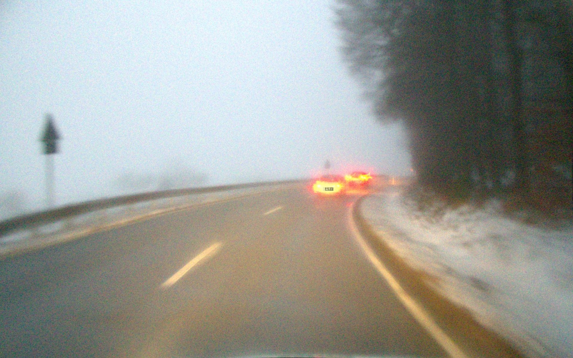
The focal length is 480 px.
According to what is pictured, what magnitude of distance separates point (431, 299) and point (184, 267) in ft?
12.9

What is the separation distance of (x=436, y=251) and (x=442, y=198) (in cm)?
1026

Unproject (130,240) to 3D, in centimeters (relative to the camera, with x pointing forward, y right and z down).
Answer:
(1047, -349, 134)

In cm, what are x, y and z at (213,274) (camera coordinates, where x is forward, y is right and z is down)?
(741, -120, 145)

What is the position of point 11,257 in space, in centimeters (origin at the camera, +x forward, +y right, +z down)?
(842, -489, 135)

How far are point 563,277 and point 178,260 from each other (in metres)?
6.24

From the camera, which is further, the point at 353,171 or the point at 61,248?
the point at 353,171

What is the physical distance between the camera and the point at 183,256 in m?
9.05

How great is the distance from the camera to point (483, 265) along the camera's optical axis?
9.31 m

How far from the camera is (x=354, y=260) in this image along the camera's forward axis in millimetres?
8823

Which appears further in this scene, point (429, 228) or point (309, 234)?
point (429, 228)

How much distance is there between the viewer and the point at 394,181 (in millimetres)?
50746

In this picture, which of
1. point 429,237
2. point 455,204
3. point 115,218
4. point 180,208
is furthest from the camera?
point 180,208

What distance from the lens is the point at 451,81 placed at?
78.6ft

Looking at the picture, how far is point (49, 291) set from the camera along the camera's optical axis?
6.19 metres

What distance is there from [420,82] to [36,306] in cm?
2250

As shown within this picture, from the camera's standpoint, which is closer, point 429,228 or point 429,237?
point 429,237

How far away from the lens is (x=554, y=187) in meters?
12.1

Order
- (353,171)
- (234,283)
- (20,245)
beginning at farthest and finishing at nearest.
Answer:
(353,171), (20,245), (234,283)

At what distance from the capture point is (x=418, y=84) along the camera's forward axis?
2154 cm

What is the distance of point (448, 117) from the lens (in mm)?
22821

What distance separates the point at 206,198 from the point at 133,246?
569 inches

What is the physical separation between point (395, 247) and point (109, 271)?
5.64 meters
